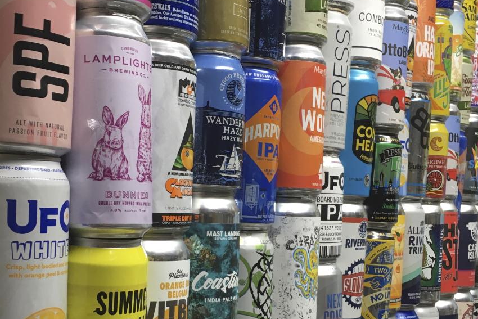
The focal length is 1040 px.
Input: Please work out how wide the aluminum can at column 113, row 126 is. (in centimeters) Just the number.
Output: 6.7
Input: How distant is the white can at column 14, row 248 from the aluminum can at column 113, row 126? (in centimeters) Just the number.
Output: 11.5
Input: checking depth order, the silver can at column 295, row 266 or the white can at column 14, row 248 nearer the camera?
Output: white can
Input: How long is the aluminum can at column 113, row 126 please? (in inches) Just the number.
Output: 6.2
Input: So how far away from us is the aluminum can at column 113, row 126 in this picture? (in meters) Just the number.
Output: 0.744
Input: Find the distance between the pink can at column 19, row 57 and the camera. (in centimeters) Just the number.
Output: 69.2
